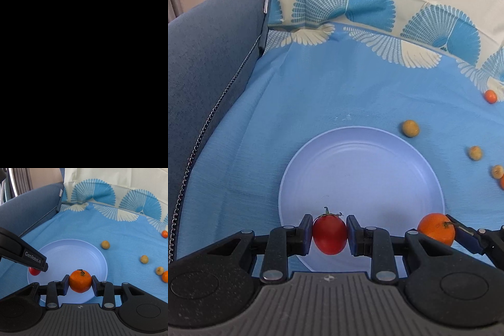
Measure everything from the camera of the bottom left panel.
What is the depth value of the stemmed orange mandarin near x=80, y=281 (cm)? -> 11.7cm
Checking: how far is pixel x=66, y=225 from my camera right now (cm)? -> 38.7cm
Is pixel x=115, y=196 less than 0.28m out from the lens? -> no
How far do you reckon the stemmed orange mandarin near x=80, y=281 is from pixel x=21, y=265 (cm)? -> 21.5cm
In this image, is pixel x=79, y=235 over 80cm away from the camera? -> no
